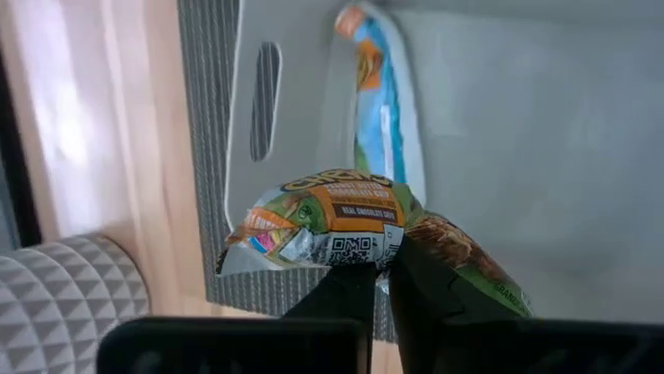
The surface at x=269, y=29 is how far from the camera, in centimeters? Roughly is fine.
15cm
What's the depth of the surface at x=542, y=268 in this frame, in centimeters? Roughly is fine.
19cm
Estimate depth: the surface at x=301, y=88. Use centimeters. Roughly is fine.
19cm
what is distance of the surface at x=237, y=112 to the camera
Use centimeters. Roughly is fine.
15cm
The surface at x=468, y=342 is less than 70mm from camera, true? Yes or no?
Yes
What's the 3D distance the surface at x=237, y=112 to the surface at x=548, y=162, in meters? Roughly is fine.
0.16m
